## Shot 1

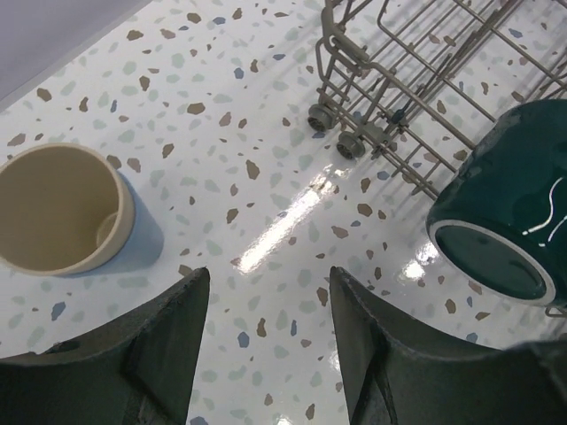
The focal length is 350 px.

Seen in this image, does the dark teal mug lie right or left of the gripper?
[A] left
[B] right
B
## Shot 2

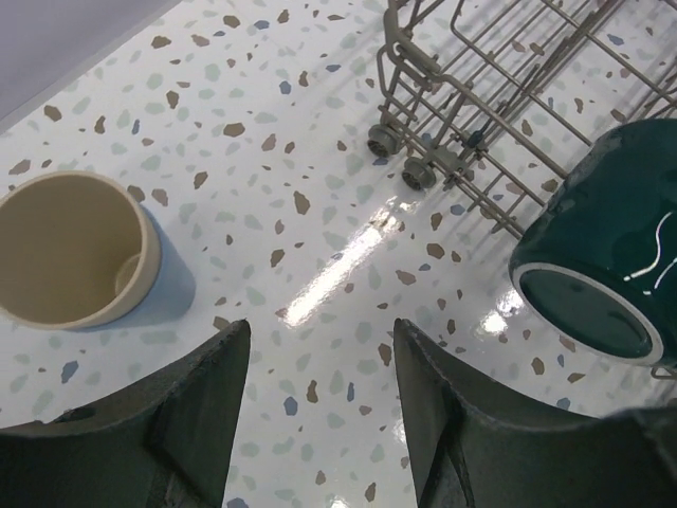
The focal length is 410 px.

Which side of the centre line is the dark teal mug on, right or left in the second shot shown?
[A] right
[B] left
A
